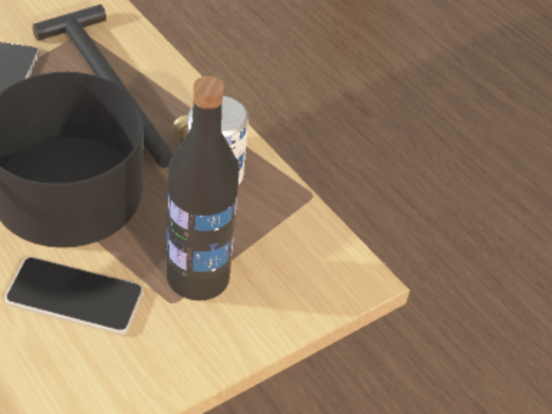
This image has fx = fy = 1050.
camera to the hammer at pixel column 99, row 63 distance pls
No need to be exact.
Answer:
1.5 m.
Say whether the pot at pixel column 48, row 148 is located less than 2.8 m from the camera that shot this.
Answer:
Yep.
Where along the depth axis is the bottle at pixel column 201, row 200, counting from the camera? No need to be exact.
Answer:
1.1 m.
